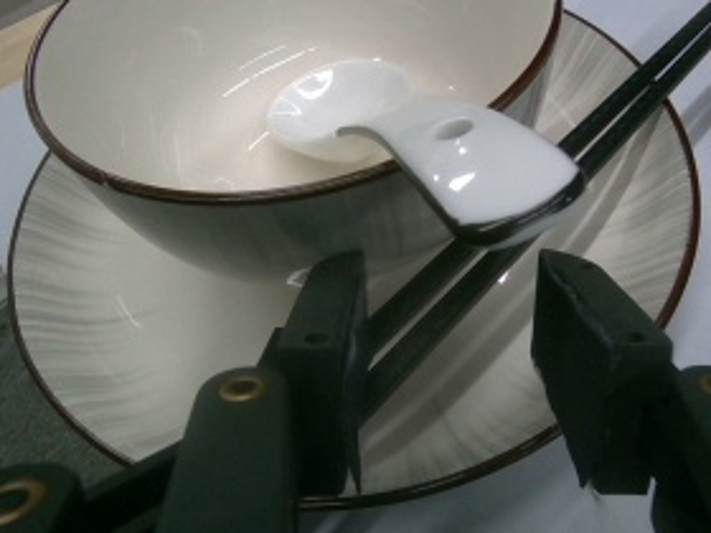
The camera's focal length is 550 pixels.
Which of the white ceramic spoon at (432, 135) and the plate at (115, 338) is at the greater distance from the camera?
plate
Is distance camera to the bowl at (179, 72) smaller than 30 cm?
Yes.
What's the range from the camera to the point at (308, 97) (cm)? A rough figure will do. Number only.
17
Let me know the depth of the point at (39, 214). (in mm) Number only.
165
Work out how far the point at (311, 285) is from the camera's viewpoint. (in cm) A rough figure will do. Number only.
9
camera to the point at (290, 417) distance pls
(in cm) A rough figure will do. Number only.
7
